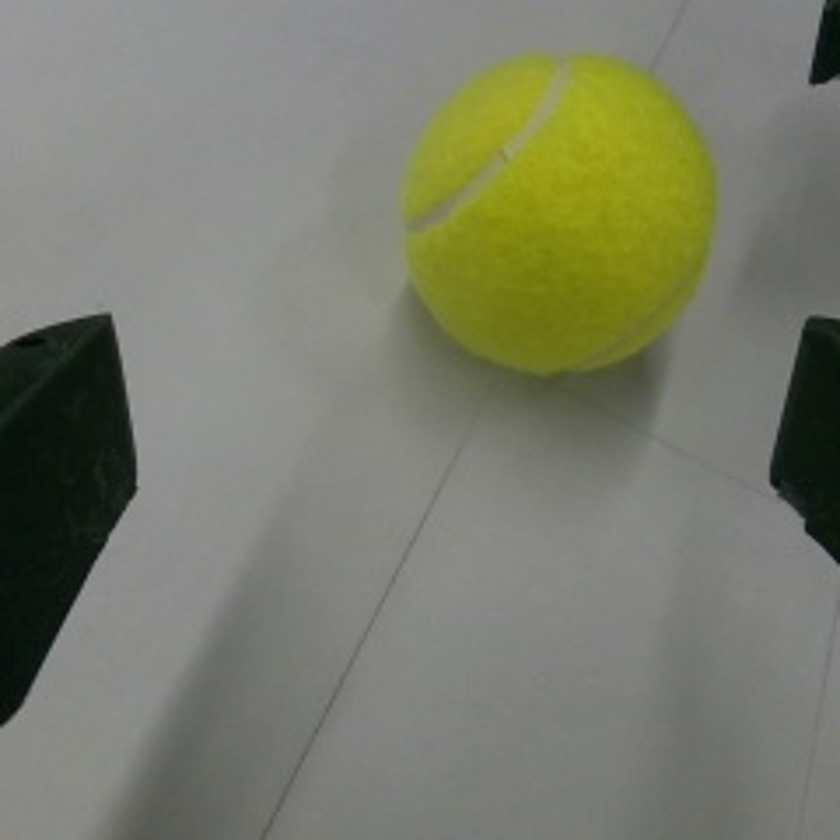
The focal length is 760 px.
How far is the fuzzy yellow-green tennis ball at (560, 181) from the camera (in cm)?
14.6
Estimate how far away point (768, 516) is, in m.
0.180
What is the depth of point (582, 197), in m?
0.136
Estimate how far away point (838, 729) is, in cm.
15.7
